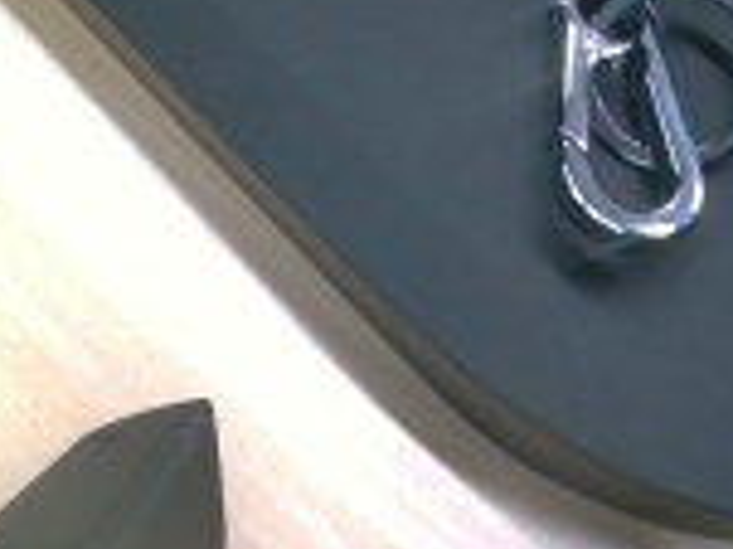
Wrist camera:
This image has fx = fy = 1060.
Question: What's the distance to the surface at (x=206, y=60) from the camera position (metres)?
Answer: 0.17 metres

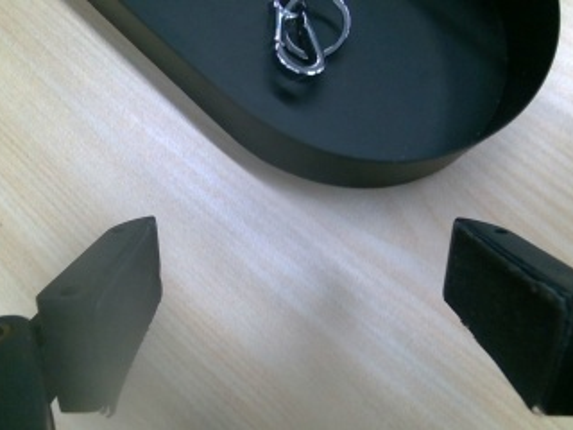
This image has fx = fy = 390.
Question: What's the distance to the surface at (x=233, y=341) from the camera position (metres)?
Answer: 0.14 metres

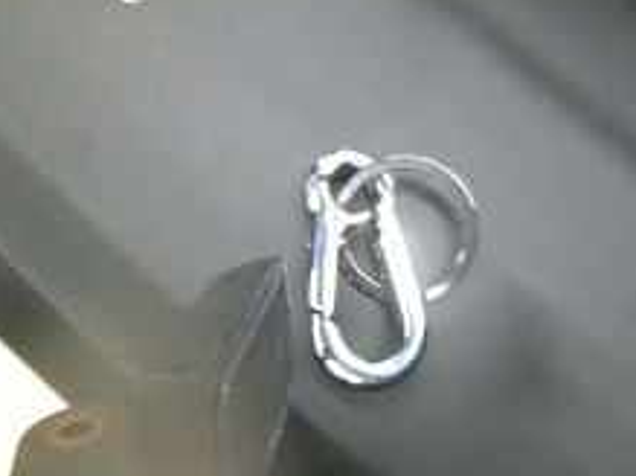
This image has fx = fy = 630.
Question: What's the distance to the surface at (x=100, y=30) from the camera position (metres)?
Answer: 0.15 metres

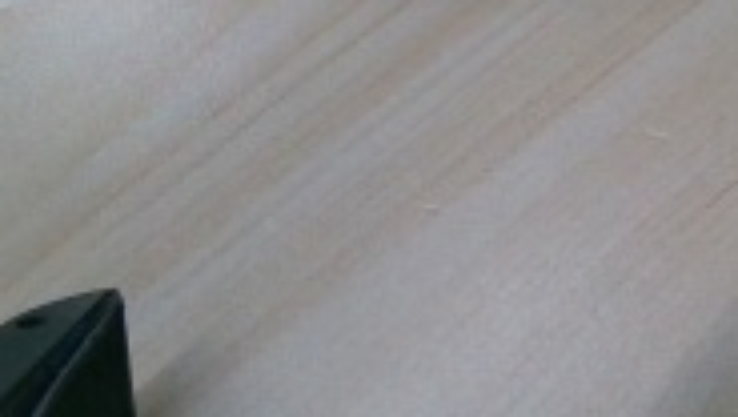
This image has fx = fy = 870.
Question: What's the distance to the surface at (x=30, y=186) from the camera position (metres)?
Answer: 0.14 metres

